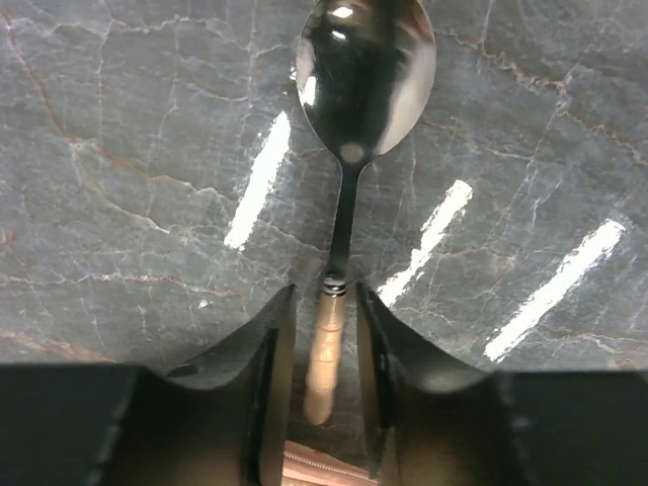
Operator: Quick sanity check: pixel (491, 267) more than 200 mm out from the camera? Write 1 for yes and 0 for no.
Robot: 0
Operator: So how far away from us is the shiny spoon at (365, 81) in this picture? Roughly is fine.
Robot: Approximately 105 mm
Operator: Looking at this photo, is pixel (116, 262) farther from the camera than pixel (168, 89)? Write 1 for yes and 0 for no.
Robot: 1
Operator: Work out which of pixel (2, 393) and pixel (132, 48) is closer to the camera.
Robot: Pixel (2, 393)
Operator: Camera distance of pixel (543, 79)? Roughly is fine.
Robot: Approximately 111 mm
Operator: In this photo, does pixel (579, 32) lie less than 59 mm from the point the shot was taken from? Write 1 for yes and 0 for no.
Robot: 0
